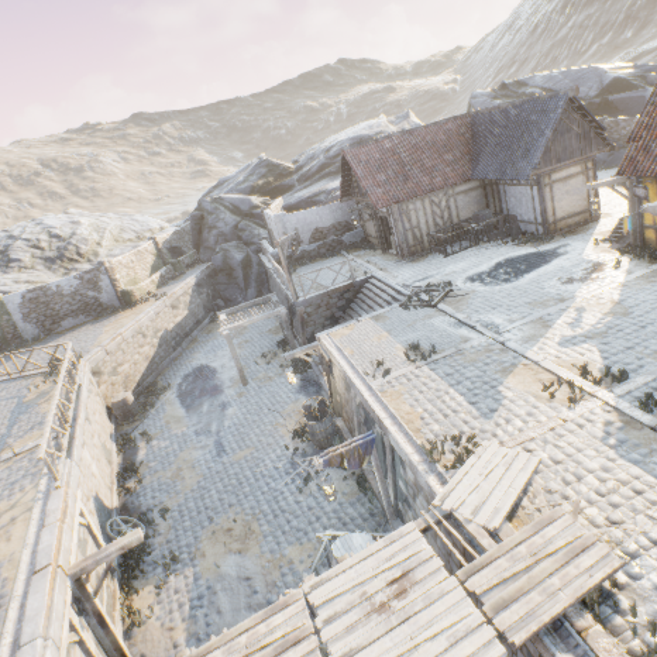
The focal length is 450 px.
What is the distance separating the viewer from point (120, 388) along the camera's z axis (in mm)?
23679

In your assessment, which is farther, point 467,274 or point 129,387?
point 129,387

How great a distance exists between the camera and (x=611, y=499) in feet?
25.2

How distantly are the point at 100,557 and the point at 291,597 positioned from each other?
5.26m

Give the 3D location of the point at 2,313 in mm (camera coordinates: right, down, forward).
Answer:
(-18801, -1040, 26972)

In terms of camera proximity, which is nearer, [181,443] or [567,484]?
[567,484]

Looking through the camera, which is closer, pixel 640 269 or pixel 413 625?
pixel 413 625

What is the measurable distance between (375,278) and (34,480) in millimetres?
14784

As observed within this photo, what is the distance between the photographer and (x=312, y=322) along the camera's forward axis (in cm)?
2195

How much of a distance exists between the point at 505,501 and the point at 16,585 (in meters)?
9.71

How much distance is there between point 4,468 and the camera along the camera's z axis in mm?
14650

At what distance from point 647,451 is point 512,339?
5.14 metres

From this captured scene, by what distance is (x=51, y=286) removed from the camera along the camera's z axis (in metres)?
27.7

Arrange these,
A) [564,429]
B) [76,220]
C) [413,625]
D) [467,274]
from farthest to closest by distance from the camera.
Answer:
[76,220] > [467,274] > [564,429] > [413,625]

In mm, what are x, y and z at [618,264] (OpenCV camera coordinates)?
(10091, -2278, 15103)

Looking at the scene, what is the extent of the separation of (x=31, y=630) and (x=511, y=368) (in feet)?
36.7

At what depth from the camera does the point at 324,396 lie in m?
19.5

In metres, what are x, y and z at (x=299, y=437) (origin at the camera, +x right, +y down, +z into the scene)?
(-1.02, 3.94, 17.37)

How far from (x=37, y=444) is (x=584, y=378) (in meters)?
16.2

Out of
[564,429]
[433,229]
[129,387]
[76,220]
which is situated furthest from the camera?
[76,220]

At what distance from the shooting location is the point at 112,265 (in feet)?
94.9

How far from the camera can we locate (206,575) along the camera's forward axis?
13.1 m

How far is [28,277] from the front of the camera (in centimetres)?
3138
